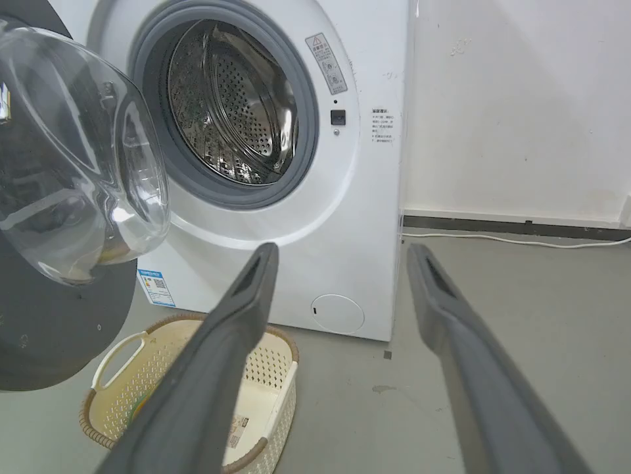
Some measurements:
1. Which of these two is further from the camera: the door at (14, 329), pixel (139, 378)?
pixel (139, 378)
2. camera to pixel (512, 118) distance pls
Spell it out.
eighty-four centimetres
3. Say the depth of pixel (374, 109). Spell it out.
forty-four centimetres
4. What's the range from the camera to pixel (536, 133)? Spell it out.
eighty-four centimetres
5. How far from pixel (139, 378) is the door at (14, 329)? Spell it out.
thirty-six centimetres
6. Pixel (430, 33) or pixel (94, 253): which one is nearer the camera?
pixel (94, 253)
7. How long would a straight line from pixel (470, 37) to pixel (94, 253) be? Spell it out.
ninety-two centimetres
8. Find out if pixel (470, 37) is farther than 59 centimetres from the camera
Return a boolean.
true
